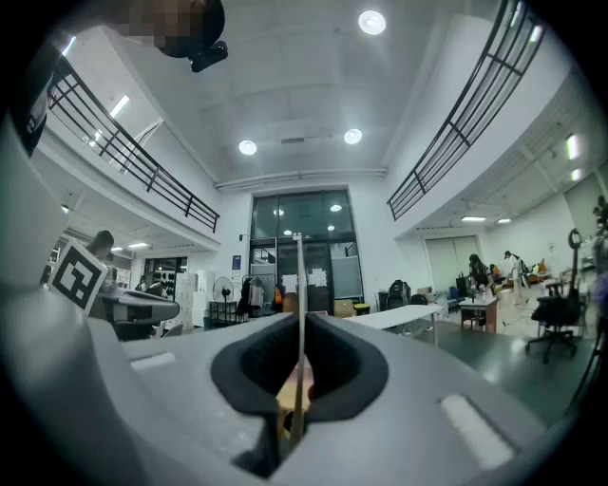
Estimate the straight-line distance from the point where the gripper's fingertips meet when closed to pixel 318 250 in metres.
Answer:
4.32

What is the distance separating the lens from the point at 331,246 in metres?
4.43

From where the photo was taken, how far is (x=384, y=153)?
13.389 feet

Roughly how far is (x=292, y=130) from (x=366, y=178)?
3.02 meters

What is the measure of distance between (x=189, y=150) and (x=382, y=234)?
6.30 meters

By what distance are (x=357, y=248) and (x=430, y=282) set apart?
260.2cm

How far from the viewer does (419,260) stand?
3.75 metres

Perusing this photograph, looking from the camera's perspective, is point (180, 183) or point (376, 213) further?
point (376, 213)

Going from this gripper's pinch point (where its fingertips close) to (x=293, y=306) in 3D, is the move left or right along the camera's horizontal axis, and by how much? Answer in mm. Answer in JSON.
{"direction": "left", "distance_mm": 357}

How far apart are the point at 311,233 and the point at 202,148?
428.3 centimetres

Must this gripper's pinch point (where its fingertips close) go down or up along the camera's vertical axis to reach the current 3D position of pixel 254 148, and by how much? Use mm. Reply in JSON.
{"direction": "up", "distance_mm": 2727}

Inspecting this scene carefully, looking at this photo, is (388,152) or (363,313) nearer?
(363,313)

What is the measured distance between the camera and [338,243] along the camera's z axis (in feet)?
14.57

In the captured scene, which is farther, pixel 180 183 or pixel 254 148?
pixel 254 148

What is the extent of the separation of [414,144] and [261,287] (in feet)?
18.81

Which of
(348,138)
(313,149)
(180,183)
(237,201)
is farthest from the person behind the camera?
(237,201)

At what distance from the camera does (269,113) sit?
2.74 meters

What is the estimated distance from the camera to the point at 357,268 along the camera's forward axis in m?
4.17

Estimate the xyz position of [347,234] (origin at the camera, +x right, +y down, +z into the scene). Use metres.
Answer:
(1.335, -0.261, 4.466)

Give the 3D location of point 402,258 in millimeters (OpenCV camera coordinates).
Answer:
(2923, 472, 3823)

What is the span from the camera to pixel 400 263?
12.442ft

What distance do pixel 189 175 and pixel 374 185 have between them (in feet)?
19.55

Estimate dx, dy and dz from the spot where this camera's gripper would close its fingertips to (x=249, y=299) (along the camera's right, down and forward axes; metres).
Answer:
(-1.505, 1.468, 3.441)

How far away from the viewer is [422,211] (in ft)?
9.15

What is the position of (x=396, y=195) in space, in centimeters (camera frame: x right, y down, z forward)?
(284.6, -150.5, 390.1)

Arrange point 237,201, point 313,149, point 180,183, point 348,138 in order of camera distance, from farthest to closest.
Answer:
1. point 237,201
2. point 313,149
3. point 348,138
4. point 180,183

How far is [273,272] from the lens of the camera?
4253 mm
